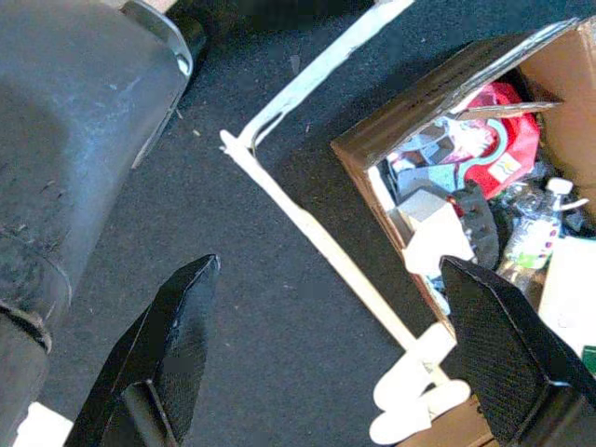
How much distance separates the camera from the open cardboard box @ (466, 168)? Reply in plain English. -> In camera coordinates, the open cardboard box @ (466, 168) has a depth of 21.1 in.
What's the camera-distance offset of the surface at (439, 142) beyond the surface at (181, 300)? Reply in plain English. -> The offset in depth of the surface at (439, 142) relative to the surface at (181, 300) is 17.7 in.
Is the surface at (348, 118) nearer to the camera than the surface at (361, 426), or the other way round? Reply in plain English. -> Of the surface at (361, 426) and the surface at (348, 118), the lower depth value goes to the surface at (348, 118).
How far does the surface at (164, 160) lie from the point of view of this shot? Reply in plain English. -> The range from the camera to the surface at (164, 160) is 21.8 in.
Could you check if the surface at (131, 429) is closer to the camera than 1.8 in? Reply YES or NO. -> NO
Tell me how far into the scene the surface at (200, 206) sits, measured from the camera. Reply in plain English. -> Looking through the camera, the surface at (200, 206) is about 22.6 in away.
Distance, the open cardboard box @ (466, 168) to the surface at (348, 118)? Reply in plain English. -> The distance separating the open cardboard box @ (466, 168) and the surface at (348, 118) is roughly 7.3 in.
